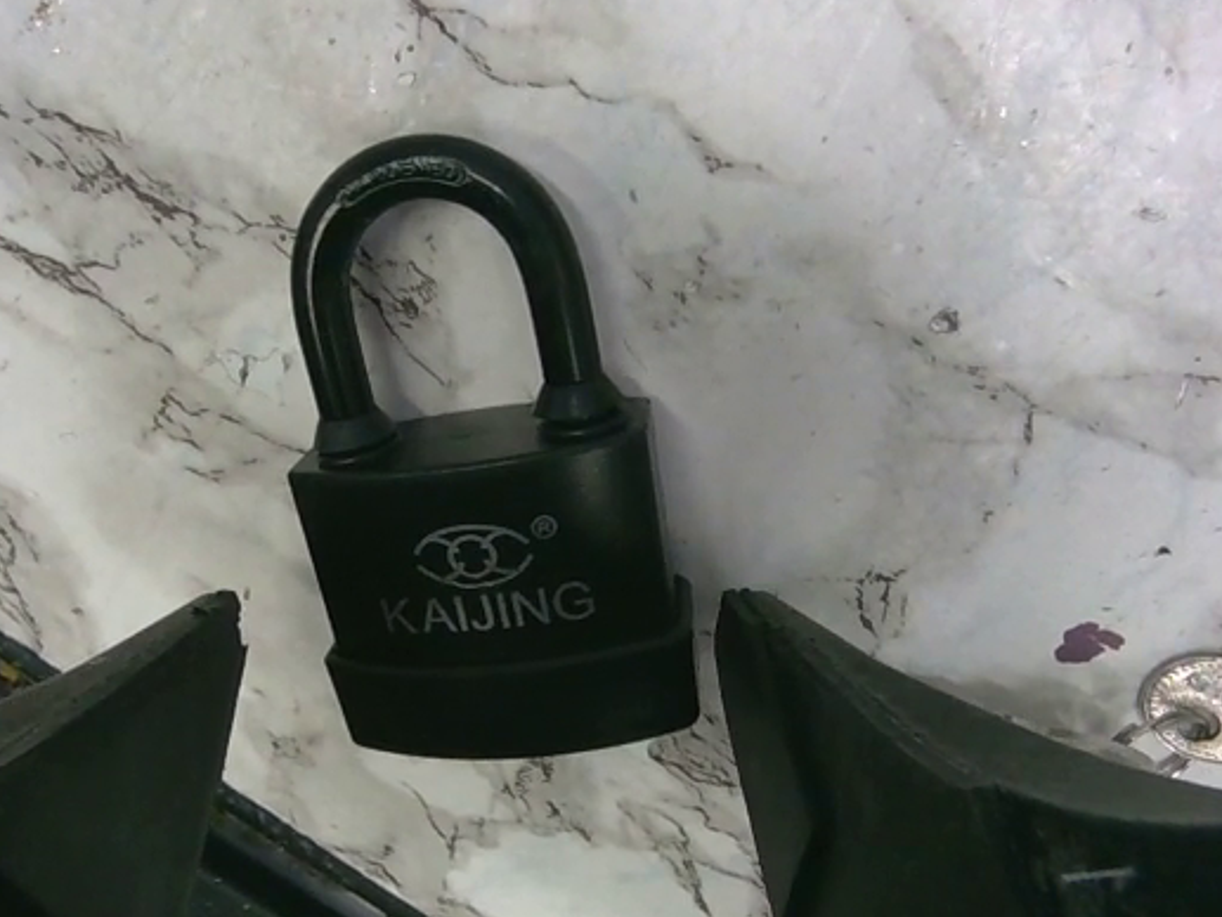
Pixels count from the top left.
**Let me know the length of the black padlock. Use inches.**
3.5 inches

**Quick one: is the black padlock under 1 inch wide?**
no

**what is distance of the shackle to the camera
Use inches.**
4.6 inches

